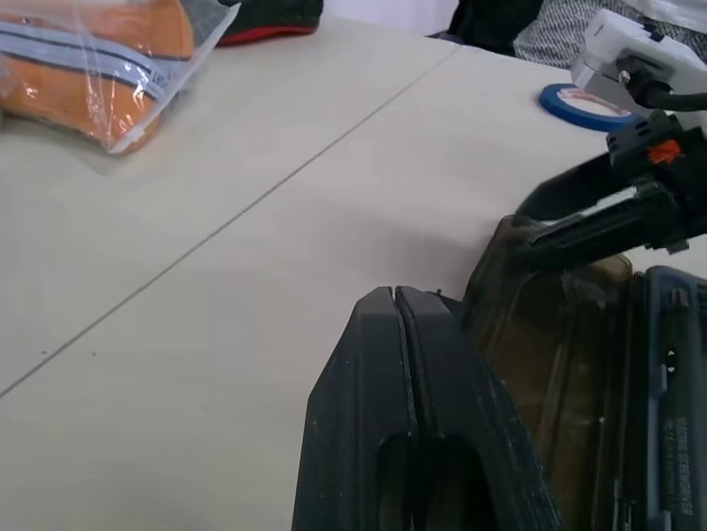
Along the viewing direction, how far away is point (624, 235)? 19.9 centimetres
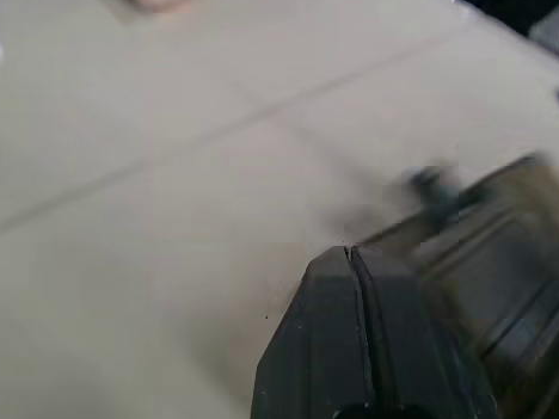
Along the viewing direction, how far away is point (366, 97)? 30.7 centimetres
